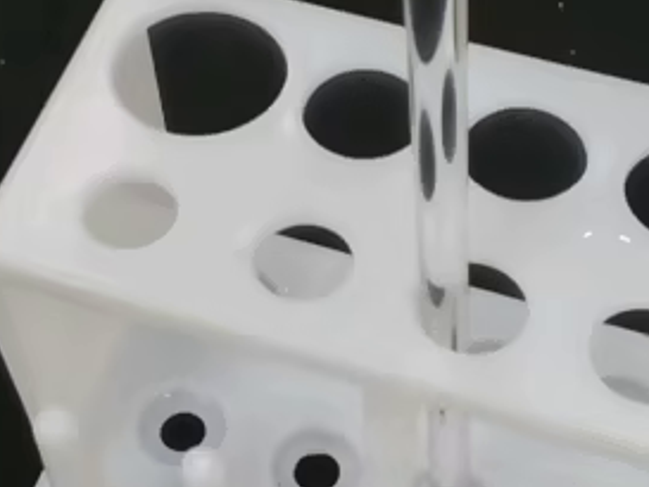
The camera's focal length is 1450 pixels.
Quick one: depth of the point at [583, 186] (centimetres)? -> 24.1 centimetres
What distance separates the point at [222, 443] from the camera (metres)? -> 0.308 metres
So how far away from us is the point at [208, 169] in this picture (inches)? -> 9.6 inches
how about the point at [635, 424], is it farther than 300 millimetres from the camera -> no
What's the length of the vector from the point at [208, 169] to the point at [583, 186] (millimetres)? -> 63 millimetres
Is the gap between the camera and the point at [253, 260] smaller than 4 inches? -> no
